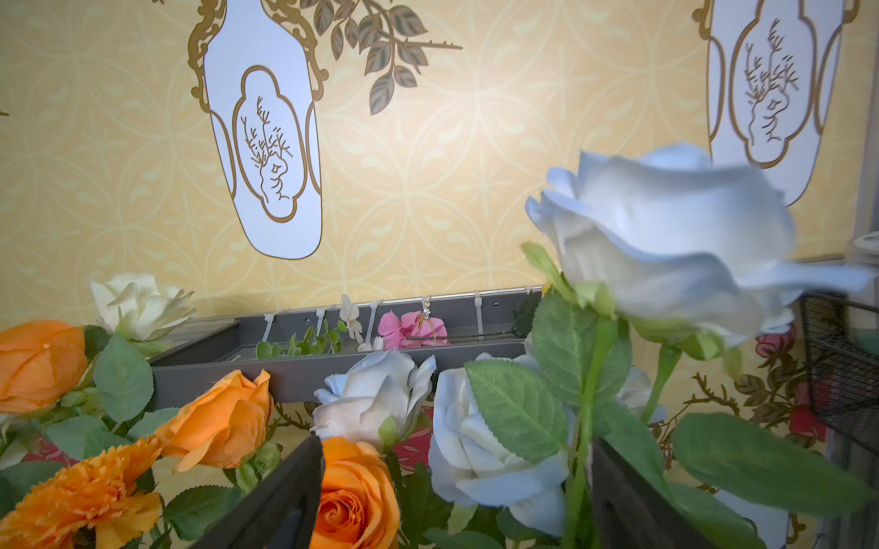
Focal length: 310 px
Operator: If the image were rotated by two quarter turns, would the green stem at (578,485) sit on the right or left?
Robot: left
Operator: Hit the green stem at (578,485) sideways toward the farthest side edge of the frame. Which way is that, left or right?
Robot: left
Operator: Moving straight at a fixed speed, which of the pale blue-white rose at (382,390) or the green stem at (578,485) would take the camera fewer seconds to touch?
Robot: the green stem
